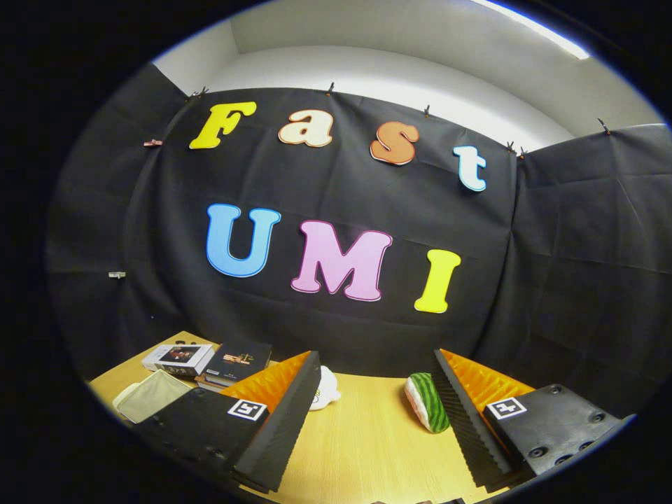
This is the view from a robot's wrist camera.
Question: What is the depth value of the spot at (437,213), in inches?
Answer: The spot at (437,213) sits about 36.7 inches away.

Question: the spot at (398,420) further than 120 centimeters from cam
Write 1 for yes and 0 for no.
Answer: 0

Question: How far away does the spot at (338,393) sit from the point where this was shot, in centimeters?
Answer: I'd estimate 54.7 centimeters.

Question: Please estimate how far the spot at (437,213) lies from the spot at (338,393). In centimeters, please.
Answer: Roughly 89.4 centimeters in a straight line.

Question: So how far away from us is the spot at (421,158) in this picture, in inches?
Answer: The spot at (421,158) sits about 36.9 inches away.

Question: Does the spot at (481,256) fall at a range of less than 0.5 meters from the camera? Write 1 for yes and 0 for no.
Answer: 0

